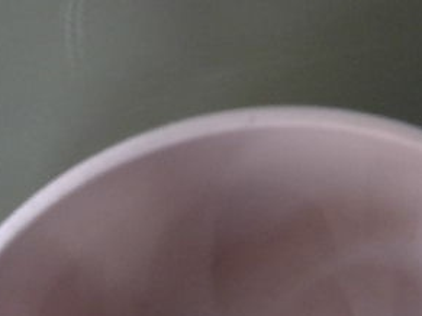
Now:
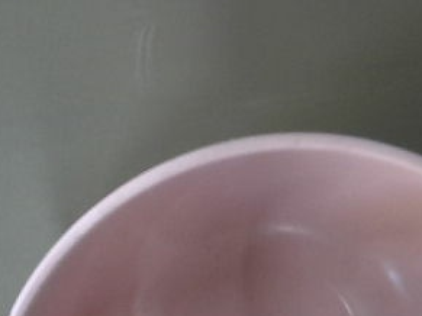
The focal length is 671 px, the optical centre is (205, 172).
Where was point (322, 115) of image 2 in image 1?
[288, 86]
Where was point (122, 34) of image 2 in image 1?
[46, 9]
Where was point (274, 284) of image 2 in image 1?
[249, 287]
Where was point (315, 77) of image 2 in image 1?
[276, 43]
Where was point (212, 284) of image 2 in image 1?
[176, 293]
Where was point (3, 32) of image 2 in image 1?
out of view
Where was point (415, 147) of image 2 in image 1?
[398, 114]
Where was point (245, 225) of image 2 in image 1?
[208, 222]
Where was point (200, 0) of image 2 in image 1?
out of view
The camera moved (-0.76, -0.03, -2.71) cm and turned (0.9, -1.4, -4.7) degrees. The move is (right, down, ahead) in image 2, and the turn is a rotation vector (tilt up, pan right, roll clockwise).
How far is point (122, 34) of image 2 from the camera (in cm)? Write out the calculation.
Same point in image 1: (46, 9)
Lens distortion: small
Corrected for the turn = (46, 9) rotated by (-0.9, 1.4, 4.7) degrees = (77, 9)
Shift in x = 77 - 122 = -45 px
Pixels from centre = 77 - 205 = -128 px
Depth = (focal length * move right - pixels from centre * move ahead) / shift = (671 * (-0.76) - (-128) * (-2.71)) / (-45) = (-509.96 - 346.88) / (-45) = -856.84 / (-45) = 19.0 cm
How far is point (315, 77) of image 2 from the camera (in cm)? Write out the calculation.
Same point in image 1: (276, 43)
Lens distortion: small
Corrected for the turn = (276, 43) rotated by (-0.9, 1.4, 4.7) degrees = (302, 60)
Shift in y = 60 - 77 = -17 px
Pixels from centre = 60 - 172 = -112 px
Depth = (focal length * move down - pixels from centre * move ahead) / shift = (671 * (-0.03) - (-112) * (-2.71)) / (-17) = (-20.13 - 303.52) / (-17) = -323.65 / (-17) = 19.0 cm
